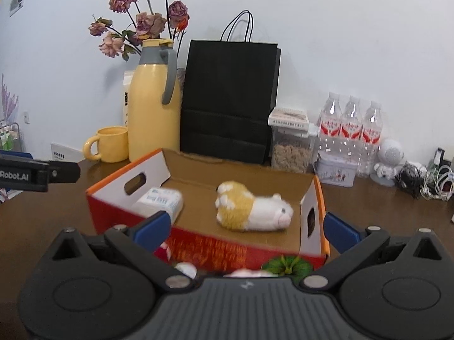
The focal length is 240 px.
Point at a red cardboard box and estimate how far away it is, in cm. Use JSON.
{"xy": [197, 239], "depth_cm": 25.1}
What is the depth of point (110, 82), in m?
0.811
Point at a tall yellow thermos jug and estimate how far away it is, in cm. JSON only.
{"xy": [153, 92], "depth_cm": 49.9}
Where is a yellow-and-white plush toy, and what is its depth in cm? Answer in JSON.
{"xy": [241, 211], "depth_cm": 34.3}
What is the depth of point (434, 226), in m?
0.399
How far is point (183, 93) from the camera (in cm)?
64.4
